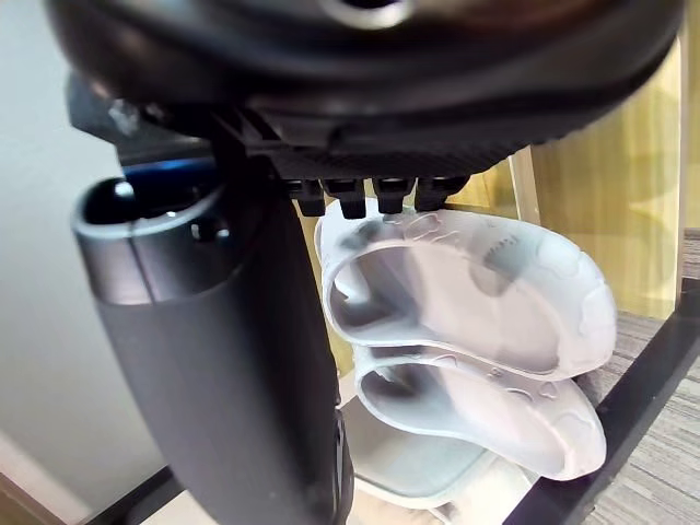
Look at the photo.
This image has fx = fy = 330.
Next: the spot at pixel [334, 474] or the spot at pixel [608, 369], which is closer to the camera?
spot at pixel [334, 474]
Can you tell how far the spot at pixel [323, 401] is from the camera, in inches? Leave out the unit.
2.7
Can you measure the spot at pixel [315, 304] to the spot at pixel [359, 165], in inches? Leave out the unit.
1.2
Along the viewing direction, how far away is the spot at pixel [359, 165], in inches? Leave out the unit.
2.6
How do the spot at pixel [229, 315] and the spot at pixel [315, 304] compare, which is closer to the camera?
spot at pixel [229, 315]
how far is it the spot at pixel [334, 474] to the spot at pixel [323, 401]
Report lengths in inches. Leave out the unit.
0.8
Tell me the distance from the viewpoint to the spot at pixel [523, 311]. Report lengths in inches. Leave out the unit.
4.9
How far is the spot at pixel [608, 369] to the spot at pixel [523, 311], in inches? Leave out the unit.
5.5
